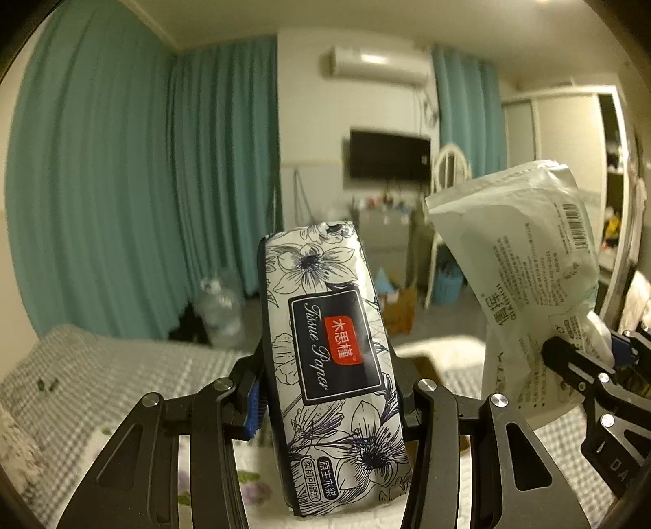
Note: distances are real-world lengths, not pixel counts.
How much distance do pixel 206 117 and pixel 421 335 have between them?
236.6 centimetres

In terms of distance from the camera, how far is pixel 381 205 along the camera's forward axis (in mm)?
1668

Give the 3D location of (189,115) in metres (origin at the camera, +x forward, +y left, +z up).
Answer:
(1.538, 1.091, 1.297)

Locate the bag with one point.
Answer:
(525, 285)

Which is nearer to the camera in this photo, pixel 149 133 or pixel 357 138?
pixel 149 133

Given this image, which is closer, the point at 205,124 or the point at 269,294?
the point at 269,294

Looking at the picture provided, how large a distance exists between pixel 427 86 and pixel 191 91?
6.700 feet

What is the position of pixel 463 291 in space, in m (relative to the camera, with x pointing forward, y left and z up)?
(2.137, -1.335, -0.159)

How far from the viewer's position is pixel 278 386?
0.072 metres

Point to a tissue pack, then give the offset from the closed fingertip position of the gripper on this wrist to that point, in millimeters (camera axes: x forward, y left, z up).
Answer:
[332,361], offset (-56, -3, 8)

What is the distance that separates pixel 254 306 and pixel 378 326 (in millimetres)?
1989

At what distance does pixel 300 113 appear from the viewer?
1701 millimetres

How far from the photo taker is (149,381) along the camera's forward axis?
35.9 centimetres

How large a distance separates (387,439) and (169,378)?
464mm

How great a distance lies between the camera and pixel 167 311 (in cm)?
153.4

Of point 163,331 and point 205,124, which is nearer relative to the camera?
point 163,331

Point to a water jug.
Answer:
(221, 309)

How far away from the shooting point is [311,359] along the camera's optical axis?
0.075 metres

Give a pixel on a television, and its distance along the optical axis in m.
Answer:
[388, 156], 1.821 m

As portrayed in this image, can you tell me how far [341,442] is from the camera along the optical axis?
60 millimetres

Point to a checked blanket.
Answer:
[101, 378]

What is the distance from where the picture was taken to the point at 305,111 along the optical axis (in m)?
1.696
